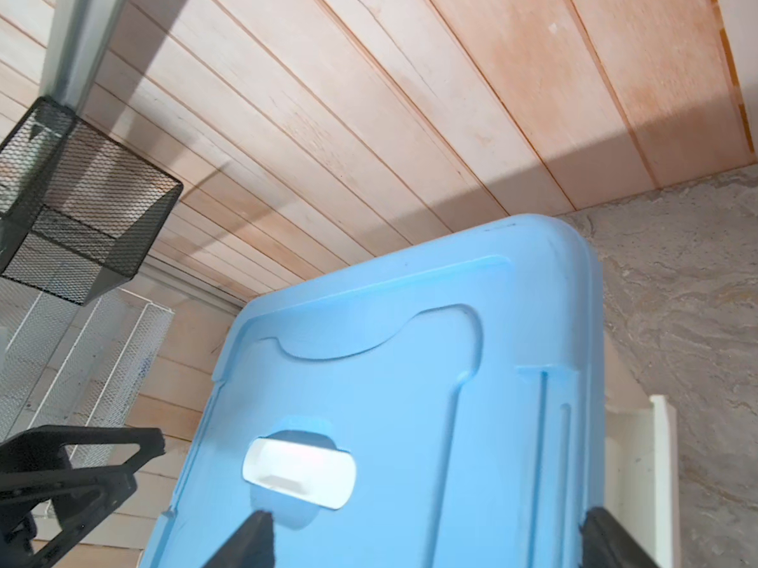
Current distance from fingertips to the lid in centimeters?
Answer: Distance from the claw tips to the lid is estimated at 11.0 cm.
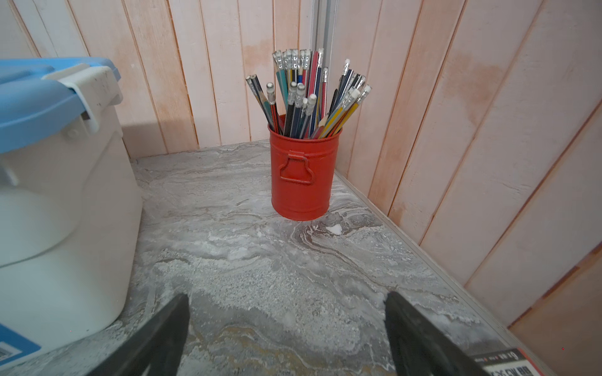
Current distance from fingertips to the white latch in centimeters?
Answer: Distance from the claw tips to the white latch is estimated at 20.1 cm.
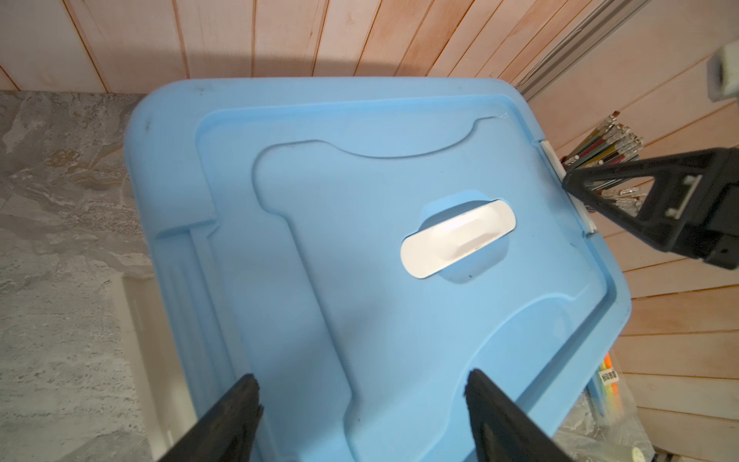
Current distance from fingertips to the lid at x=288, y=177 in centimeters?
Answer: Distance from the claw tips to the lid is estimated at 9.9 cm.
